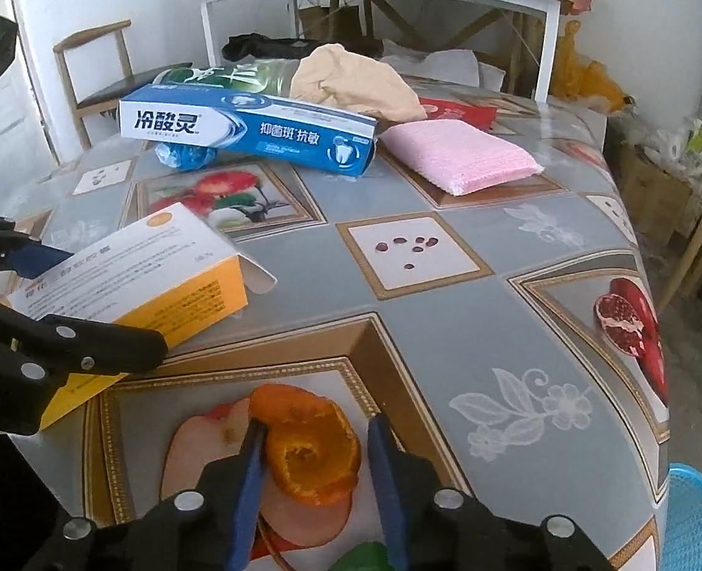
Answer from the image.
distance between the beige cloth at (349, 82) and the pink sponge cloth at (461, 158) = 12.6 cm
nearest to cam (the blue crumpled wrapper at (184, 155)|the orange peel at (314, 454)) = The orange peel
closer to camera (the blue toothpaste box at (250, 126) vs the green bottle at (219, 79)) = The blue toothpaste box
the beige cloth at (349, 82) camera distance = 29.9 cm
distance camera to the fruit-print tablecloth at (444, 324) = 16.6 cm
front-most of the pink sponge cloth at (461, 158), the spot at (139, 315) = The spot at (139, 315)
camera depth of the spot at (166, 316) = 13.6 cm
